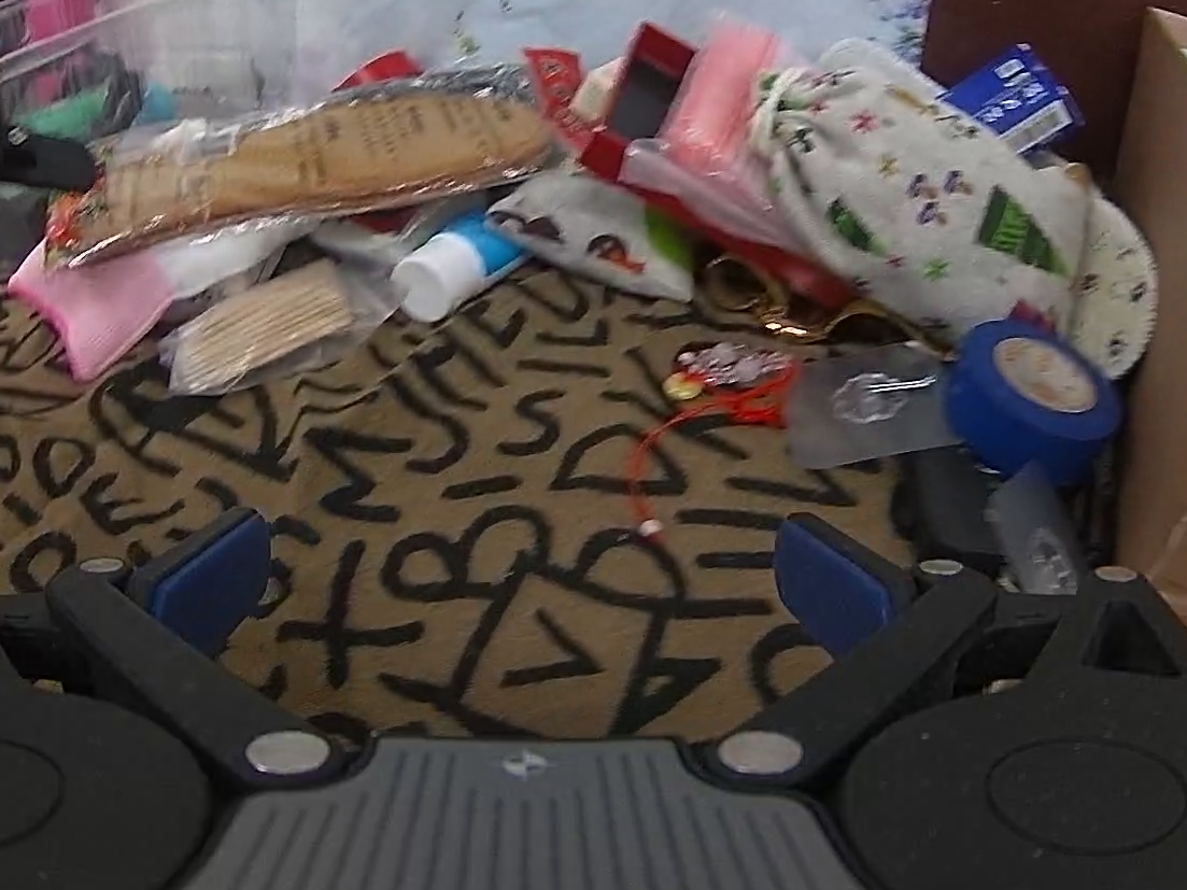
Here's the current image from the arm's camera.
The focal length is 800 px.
Question: A vertical line sweeps across the photo from right to left. Which does it reach last, the white tube or the patterned pouch?
Answer: the white tube

Question: Sweeping a vertical line from the image's left edge toward its right, would it reach the white tube before the patterned pouch?
Answer: yes

Question: If this photo were flipped upside down, would the blue tape roll appear below the patterned pouch?
Answer: no

Question: Pulled directly away from the camera, would the blue tape roll lead the way ahead of the white tube?
Answer: no

Question: If a depth cutoff kept only the closer of the blue tape roll and the white tube, would the blue tape roll be cut out?
Answer: no

